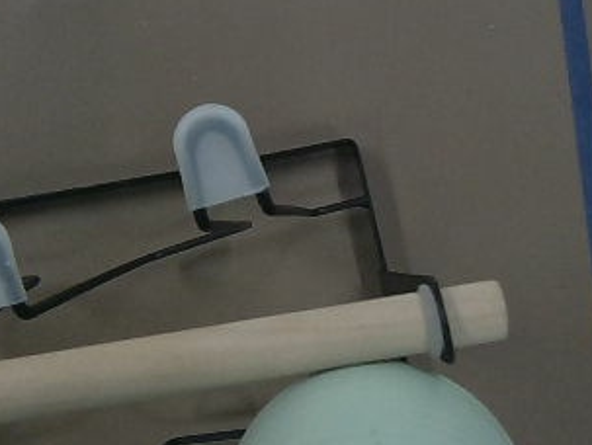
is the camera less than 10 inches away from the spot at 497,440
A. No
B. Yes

B

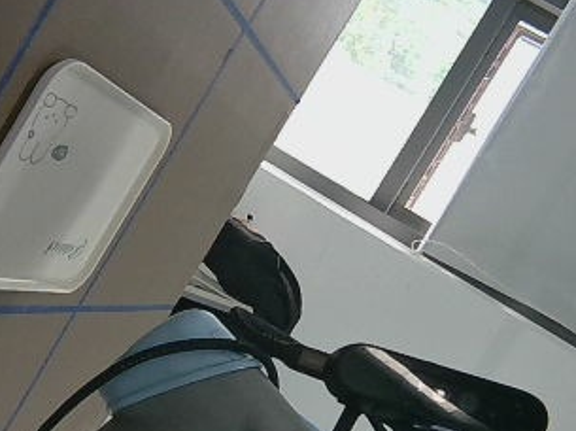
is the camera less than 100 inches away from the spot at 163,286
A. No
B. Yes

B

